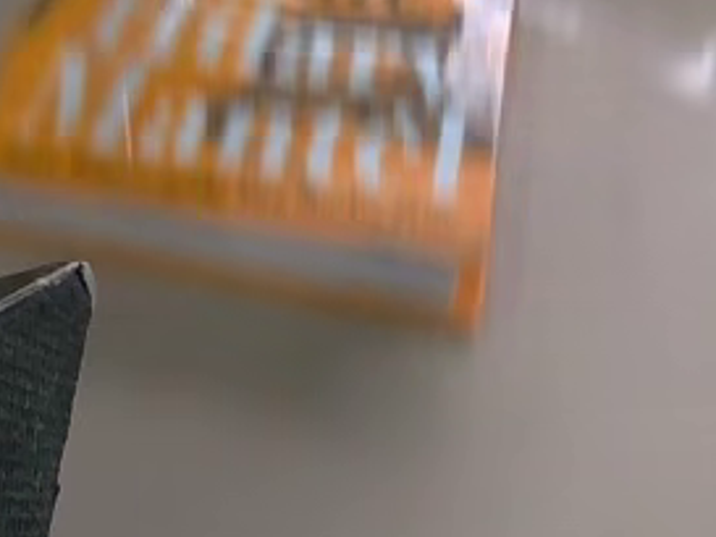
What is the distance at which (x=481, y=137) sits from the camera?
0.882 ft

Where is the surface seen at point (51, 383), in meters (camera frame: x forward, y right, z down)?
(0.093, -0.027, 0.010)

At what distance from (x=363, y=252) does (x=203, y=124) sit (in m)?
0.055

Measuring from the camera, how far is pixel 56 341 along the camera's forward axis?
94 millimetres

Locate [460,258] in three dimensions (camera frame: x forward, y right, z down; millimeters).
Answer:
(248, 24, -3)

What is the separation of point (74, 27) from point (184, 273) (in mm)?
79

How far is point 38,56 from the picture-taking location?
0.277 meters

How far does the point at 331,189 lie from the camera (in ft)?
0.841

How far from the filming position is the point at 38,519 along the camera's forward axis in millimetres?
89

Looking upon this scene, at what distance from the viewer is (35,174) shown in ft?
0.837

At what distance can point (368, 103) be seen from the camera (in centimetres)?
27.3

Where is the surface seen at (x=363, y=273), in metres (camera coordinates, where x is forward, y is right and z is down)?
(0.255, 0.001, 0.001)

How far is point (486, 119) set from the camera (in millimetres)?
273

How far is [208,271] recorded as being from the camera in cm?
26.4

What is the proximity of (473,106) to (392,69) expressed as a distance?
0.025 metres
